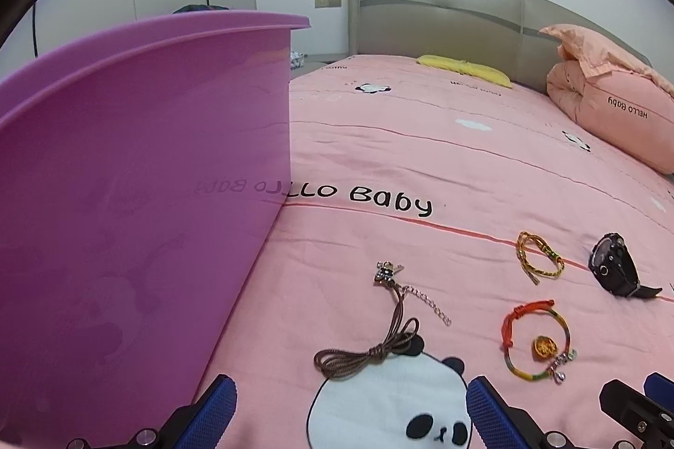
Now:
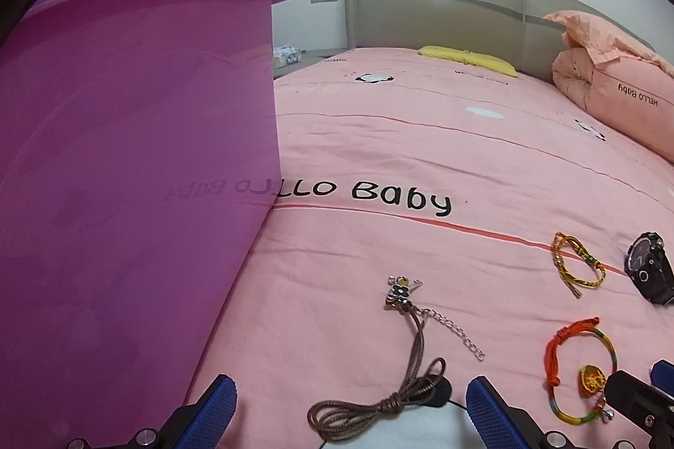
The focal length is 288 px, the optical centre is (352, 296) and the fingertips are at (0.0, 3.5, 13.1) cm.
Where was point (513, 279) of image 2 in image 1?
[480, 267]
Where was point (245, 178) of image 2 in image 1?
[262, 179]
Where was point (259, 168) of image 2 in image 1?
[275, 172]
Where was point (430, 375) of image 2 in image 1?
[407, 332]
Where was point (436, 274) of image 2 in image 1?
[416, 261]
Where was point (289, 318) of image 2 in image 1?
[299, 290]
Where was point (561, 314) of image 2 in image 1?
[520, 296]
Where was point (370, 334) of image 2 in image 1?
[362, 302]
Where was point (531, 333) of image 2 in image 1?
[492, 308]
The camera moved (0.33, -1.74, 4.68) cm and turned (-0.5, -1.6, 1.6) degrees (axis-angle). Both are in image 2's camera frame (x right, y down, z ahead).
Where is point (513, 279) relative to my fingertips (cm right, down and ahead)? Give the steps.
Match in image 1: (480, 267)
Lens distortion: too large to triangulate
Estimated depth ≈ 16.8 cm
Right of the camera ≈ 10.7 cm
Down from the camera ≈ -1.1 cm
From the fingertips = (right, down, depth) - fingertips = (10.7, -1.1, 16.8) - (0.0, 3.5, 13.1) = (10.7, -4.6, 3.7) cm
Between the fingers? no
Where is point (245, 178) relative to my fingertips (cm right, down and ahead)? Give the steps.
Match in image 1: (262, 179)
Lens distortion: too large to triangulate
Estimated depth ≈ 16.1 cm
Right of the camera ≈ -6.7 cm
Down from the camera ≈ -7.4 cm
From the fingertips = (right, down, depth) - fingertips = (-6.7, -7.4, 16.1) - (0.0, 3.5, 13.1) = (-6.7, -10.9, 3.0) cm
Between the fingers? no
